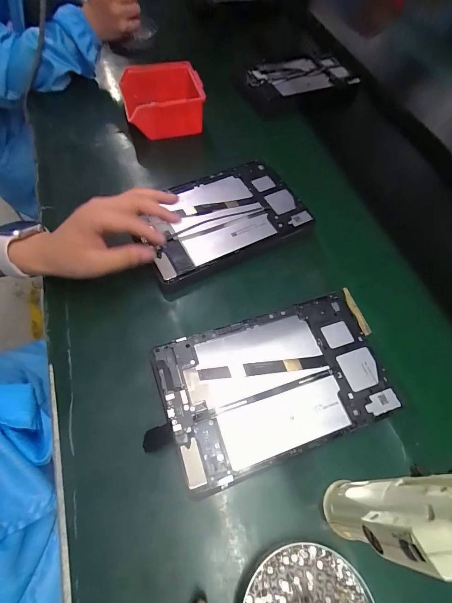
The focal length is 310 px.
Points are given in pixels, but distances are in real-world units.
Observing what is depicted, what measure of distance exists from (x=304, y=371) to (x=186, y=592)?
0.226 meters

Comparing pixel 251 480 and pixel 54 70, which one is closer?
pixel 251 480

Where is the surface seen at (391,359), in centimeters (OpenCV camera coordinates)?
(58.7, 20.5, 109.2)

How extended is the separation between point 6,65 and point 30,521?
69.1cm

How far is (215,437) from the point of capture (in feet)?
0.995

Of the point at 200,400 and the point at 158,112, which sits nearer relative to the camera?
the point at 200,400

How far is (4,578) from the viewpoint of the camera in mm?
289

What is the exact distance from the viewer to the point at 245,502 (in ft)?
1.002

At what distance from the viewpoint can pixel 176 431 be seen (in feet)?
0.998

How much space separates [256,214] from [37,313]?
995 millimetres

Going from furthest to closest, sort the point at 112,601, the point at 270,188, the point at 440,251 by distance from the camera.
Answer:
the point at 440,251
the point at 270,188
the point at 112,601

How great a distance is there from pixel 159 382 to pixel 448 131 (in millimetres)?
1456

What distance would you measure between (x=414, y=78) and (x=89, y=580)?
1464 mm

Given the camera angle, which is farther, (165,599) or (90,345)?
(90,345)

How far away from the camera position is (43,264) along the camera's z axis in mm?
332

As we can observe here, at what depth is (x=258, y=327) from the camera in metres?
0.369

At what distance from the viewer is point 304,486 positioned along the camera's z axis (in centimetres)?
31.2

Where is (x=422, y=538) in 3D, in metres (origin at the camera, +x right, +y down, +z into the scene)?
(0.074, 0.089, 0.116)

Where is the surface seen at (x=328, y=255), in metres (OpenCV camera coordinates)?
(0.174, -0.078, 0.522)

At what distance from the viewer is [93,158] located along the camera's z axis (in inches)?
21.68

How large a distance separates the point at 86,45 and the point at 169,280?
0.476 m

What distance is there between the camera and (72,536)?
11.13 inches

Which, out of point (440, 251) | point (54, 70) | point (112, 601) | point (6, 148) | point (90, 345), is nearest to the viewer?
point (112, 601)
